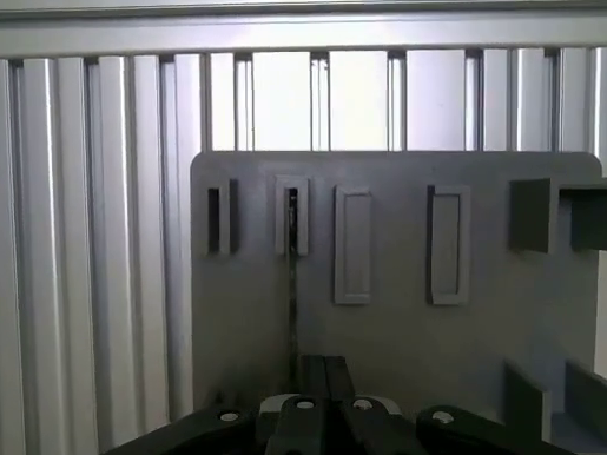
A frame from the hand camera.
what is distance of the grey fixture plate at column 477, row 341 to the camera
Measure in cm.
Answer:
23.9
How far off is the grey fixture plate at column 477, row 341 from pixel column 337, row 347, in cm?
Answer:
7.2
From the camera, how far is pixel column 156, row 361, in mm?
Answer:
244
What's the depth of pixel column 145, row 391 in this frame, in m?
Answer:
0.245
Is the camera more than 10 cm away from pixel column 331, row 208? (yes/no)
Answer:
Yes
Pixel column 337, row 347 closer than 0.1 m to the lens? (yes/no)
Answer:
No
